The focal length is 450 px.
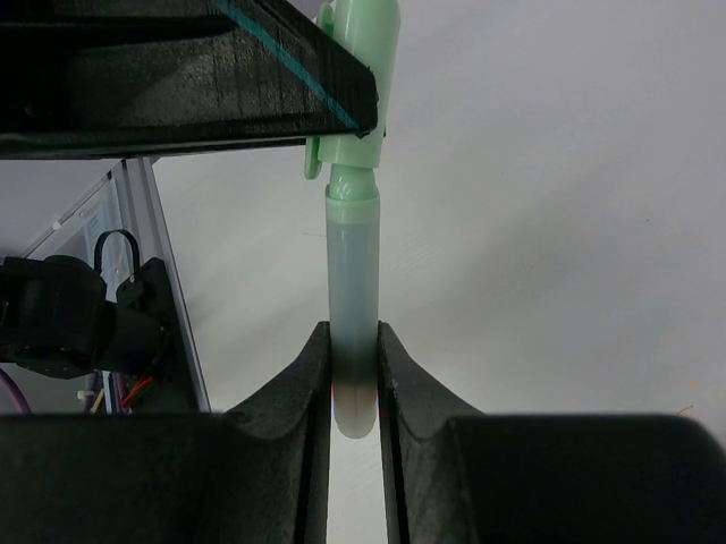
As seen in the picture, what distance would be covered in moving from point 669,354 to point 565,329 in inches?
2.20

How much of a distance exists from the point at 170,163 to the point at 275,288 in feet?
0.887

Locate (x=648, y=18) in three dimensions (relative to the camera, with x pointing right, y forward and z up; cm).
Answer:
(21.1, 32.2, 18.7)

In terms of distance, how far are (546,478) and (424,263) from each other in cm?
31.2

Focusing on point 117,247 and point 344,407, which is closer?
point 344,407

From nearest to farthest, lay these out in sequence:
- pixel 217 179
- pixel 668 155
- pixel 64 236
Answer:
pixel 668 155 < pixel 217 179 < pixel 64 236

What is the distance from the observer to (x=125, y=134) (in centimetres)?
9.1

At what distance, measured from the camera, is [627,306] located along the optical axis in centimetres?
26.6

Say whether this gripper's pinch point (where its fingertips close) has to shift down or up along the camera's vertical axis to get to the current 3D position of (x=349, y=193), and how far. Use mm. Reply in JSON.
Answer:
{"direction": "up", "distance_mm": 40}

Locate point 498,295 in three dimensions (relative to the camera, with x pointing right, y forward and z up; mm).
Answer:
(95, 306, -15)

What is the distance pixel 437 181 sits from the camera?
36.1 cm

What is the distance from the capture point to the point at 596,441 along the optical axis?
0.034 metres

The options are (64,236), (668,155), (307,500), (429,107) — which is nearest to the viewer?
(307,500)

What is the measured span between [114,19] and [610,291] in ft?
0.929

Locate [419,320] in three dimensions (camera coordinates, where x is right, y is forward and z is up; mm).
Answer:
(43, 328, -35)

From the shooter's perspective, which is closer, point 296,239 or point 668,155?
point 668,155

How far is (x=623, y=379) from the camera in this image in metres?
0.255

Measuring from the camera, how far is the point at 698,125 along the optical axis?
28.1cm

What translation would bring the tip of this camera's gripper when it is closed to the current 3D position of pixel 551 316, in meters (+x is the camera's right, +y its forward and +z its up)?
(0.125, 0.136, -0.007)

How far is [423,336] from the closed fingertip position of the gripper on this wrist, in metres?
0.181

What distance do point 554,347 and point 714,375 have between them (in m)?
0.081

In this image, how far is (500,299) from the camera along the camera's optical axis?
0.304m

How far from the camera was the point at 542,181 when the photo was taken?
318mm

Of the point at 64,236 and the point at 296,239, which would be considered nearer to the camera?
the point at 296,239

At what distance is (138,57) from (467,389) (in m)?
0.264

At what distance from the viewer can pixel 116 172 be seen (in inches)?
24.20

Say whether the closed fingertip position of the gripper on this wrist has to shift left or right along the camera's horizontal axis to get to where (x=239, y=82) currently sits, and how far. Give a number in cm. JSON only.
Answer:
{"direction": "left", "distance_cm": 2.4}
